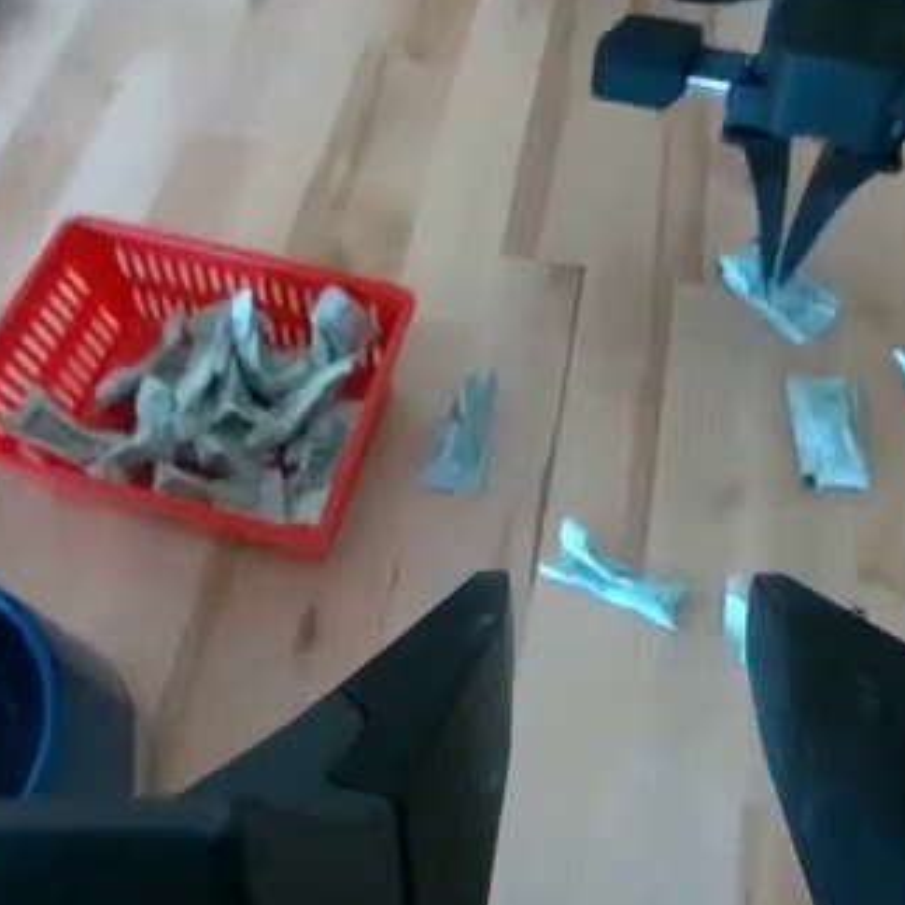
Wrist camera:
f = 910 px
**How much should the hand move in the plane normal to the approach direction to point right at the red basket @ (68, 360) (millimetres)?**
left by 214; down by 37

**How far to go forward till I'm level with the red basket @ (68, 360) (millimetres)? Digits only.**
273

